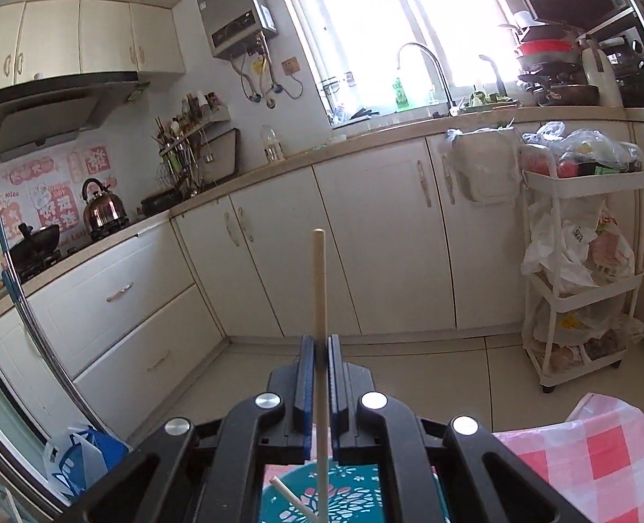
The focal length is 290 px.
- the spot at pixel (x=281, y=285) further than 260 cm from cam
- No
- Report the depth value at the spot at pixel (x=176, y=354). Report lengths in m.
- Maybe 1.16 m.
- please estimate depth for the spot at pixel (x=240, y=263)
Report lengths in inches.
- The depth is 47 in.
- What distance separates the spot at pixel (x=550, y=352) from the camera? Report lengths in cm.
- It's about 58 cm away.
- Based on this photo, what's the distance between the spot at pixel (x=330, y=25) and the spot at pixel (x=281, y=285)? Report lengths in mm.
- Roughly 1388 mm in a straight line.
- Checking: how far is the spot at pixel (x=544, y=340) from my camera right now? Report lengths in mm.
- Approximately 642 mm.
